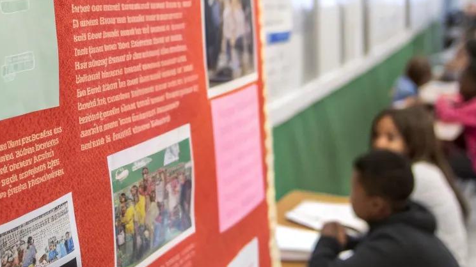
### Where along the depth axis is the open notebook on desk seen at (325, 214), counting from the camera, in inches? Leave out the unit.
93

